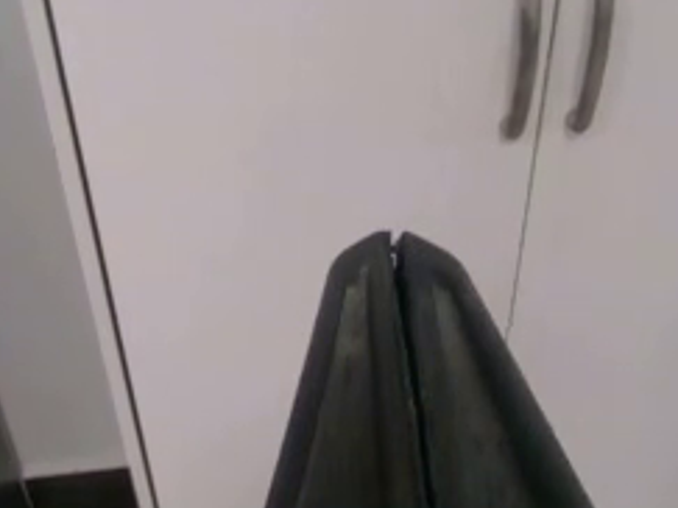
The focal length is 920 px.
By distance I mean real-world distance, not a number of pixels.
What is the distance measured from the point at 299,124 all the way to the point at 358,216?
66 mm

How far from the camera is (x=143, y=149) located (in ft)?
1.51

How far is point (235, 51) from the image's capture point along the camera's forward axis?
438mm

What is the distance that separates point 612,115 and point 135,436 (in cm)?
34.9

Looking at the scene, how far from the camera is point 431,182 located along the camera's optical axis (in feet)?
1.63

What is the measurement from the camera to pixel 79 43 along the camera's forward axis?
423 millimetres

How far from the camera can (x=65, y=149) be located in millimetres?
454

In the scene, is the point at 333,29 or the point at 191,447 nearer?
the point at 333,29

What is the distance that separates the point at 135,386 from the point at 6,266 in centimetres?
28.4

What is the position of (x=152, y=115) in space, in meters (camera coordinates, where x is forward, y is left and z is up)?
(0.451, 0.092, 0.068)

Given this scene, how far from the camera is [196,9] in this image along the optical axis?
0.42 metres

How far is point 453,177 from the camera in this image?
49.8 centimetres

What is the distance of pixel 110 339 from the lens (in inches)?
21.00

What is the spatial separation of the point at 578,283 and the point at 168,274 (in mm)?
249

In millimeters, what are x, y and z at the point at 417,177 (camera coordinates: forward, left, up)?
(495, -42, 41)

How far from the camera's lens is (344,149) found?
0.48m

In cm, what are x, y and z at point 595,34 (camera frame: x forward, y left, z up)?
(45.7, -12.6, 10.7)

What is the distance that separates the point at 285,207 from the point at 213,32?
106 mm

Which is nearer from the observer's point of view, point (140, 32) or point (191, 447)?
point (140, 32)

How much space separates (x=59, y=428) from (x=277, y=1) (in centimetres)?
61.9
